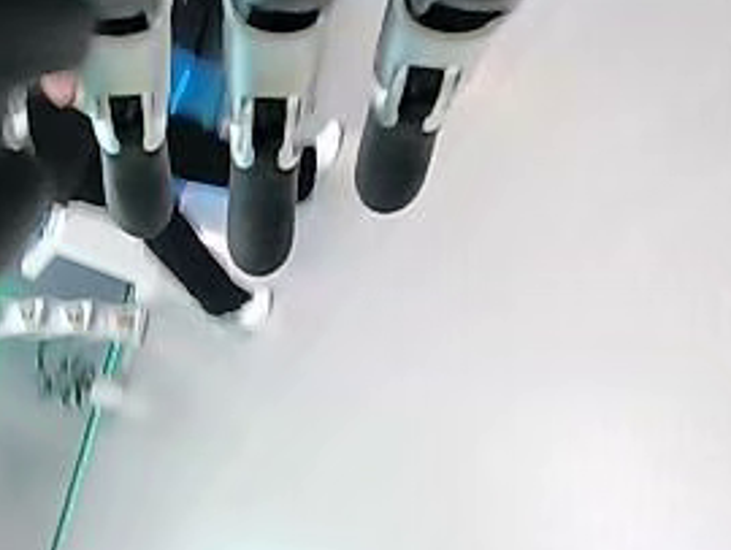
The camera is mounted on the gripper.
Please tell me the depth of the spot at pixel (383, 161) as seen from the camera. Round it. Approx. 18 centimeters
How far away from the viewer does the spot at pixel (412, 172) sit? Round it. Approx. 18 centimeters
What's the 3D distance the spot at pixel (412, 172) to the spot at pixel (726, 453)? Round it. Approx. 101 centimeters
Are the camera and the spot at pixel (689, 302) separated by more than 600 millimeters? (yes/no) Yes
